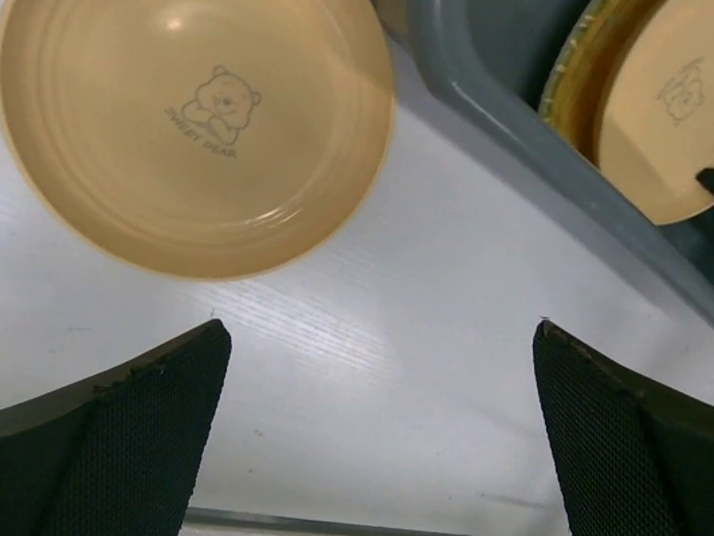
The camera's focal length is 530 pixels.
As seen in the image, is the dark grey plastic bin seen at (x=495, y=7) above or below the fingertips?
Above.

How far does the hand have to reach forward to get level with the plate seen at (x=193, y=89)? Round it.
17 centimeters.

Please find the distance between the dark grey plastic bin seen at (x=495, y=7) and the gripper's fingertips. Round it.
About 27 centimeters.

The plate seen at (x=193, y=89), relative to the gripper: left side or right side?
Left!

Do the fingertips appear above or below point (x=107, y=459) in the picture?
Above.

